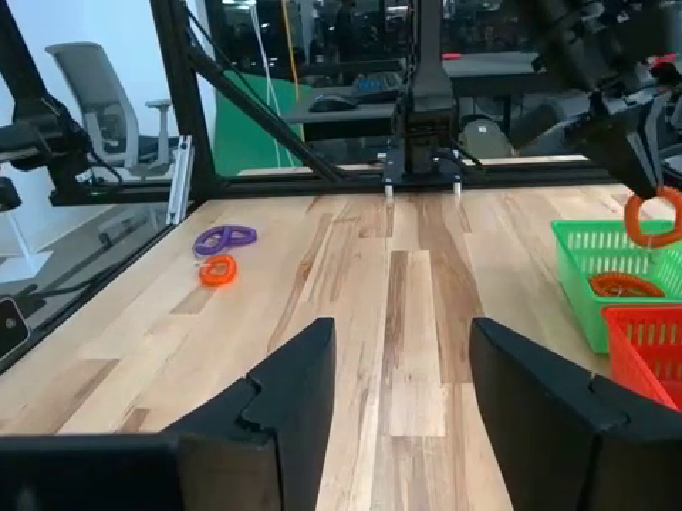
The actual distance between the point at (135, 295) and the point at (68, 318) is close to 0.06 m.
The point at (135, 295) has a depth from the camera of 0.50 m.
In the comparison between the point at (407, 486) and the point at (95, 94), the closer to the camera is the point at (407, 486).
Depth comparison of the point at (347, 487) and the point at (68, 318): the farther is the point at (68, 318).
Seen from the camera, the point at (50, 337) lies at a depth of 0.44 m.
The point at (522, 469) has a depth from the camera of 0.08 m.
